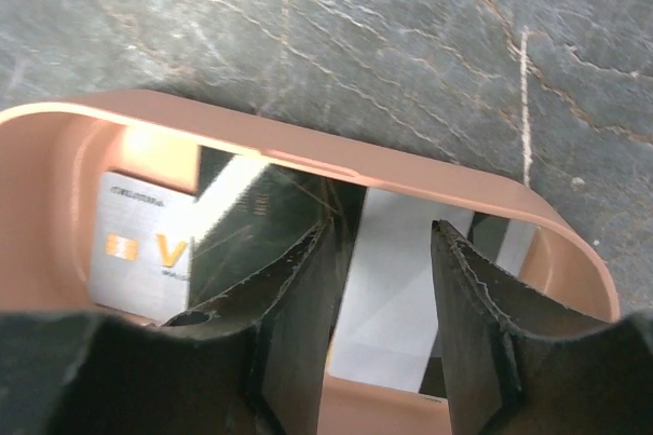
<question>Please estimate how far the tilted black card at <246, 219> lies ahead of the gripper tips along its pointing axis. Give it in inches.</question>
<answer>0.4 in</answer>
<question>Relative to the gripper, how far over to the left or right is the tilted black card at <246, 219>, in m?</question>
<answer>0.048 m left</answer>
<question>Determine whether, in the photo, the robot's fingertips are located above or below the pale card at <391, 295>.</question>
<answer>above</answer>
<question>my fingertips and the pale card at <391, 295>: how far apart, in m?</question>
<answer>0.033 m</answer>
